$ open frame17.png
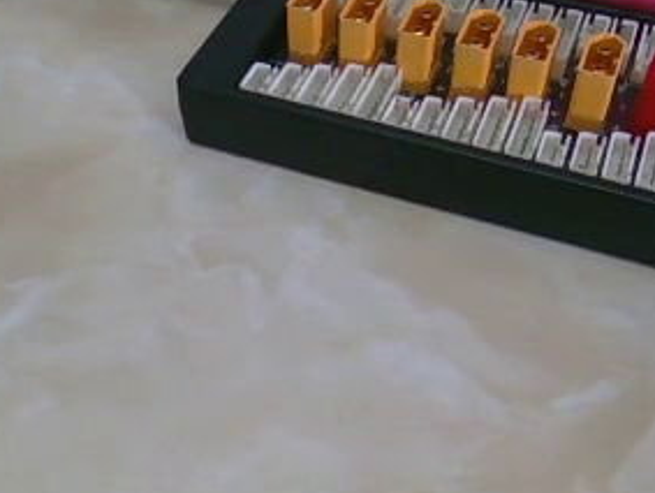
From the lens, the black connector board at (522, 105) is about 0.209 m away.
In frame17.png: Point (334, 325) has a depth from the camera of 0.190 m.
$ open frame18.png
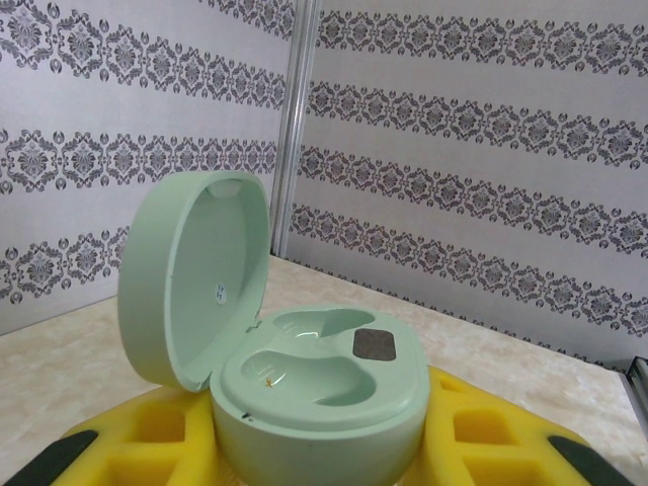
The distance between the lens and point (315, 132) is 0.863 m.
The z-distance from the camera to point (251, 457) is 0.062 m.
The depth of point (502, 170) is 0.711 m.
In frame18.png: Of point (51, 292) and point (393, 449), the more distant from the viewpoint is point (51, 292).
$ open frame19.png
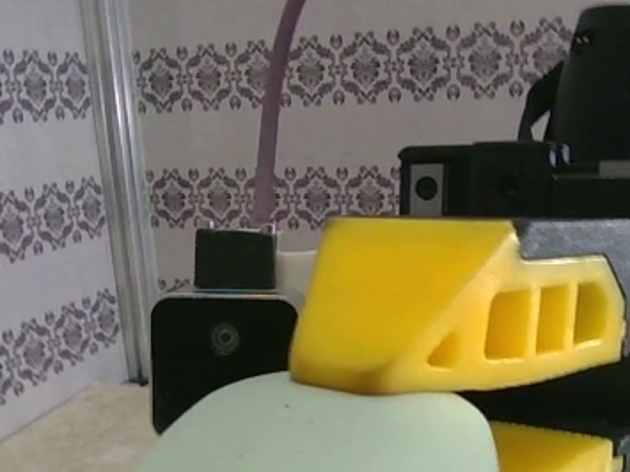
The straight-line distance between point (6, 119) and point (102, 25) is 0.165 m.
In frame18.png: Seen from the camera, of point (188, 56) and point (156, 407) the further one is point (188, 56).
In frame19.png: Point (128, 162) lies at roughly 0.820 m from the camera.
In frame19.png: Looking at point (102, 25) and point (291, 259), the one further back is point (102, 25).
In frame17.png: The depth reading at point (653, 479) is 0.166 m.
